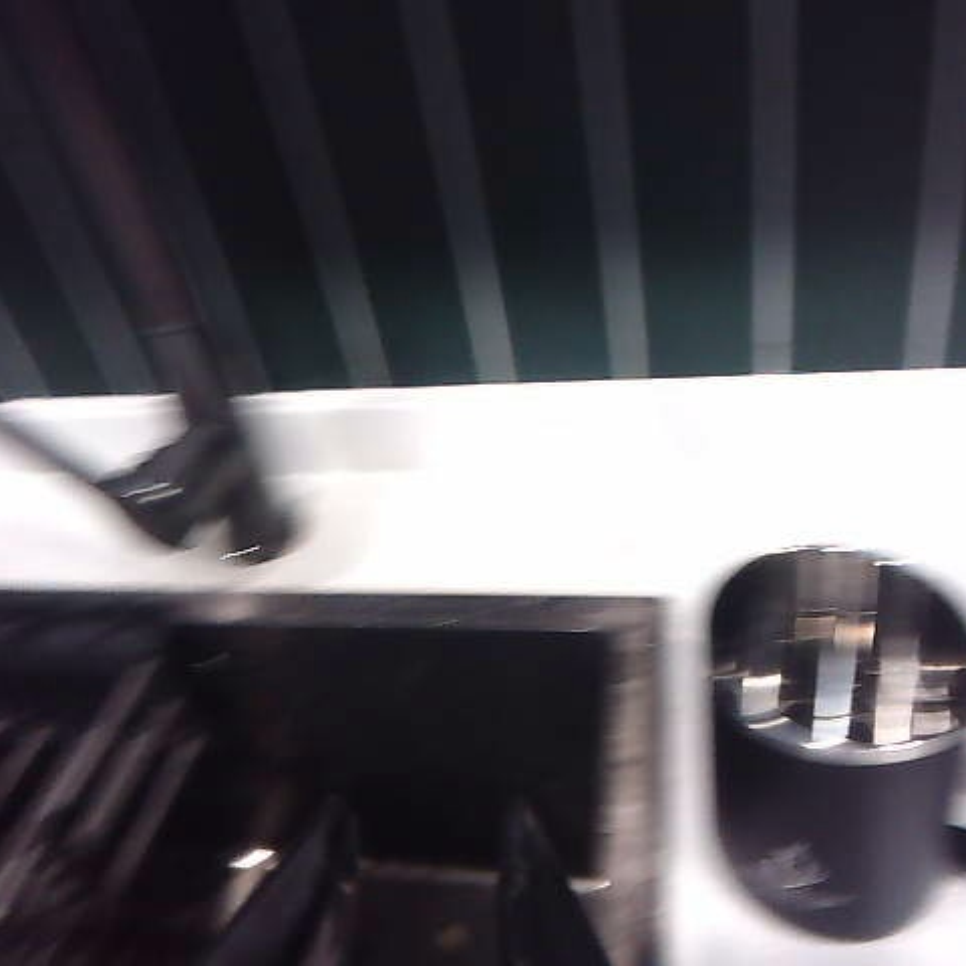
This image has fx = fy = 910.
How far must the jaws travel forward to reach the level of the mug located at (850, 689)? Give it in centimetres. 14.4 centimetres
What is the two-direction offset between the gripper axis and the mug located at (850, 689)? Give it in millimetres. 106 millimetres to the right and 117 millimetres down
